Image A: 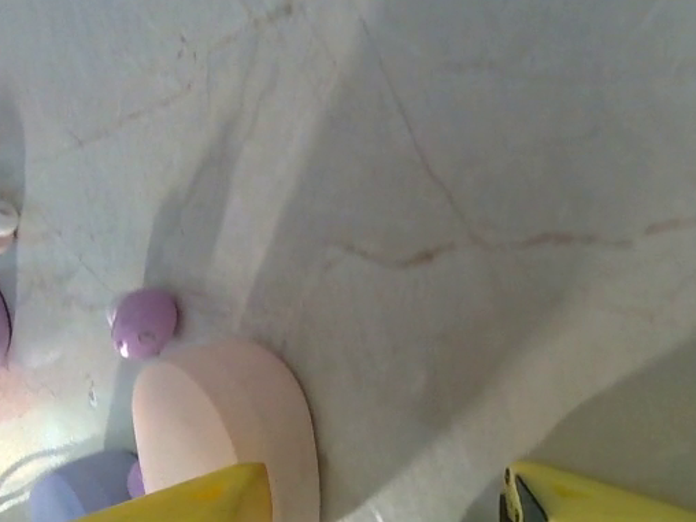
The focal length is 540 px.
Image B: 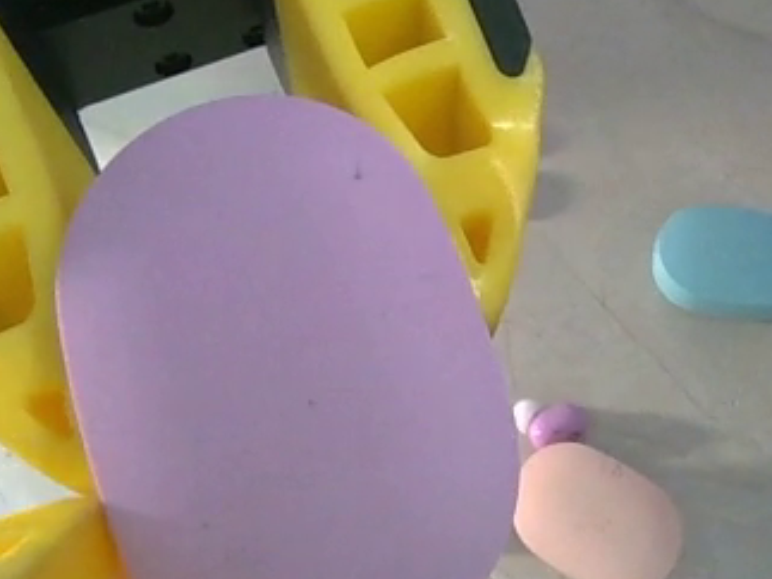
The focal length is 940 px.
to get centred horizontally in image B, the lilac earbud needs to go left.
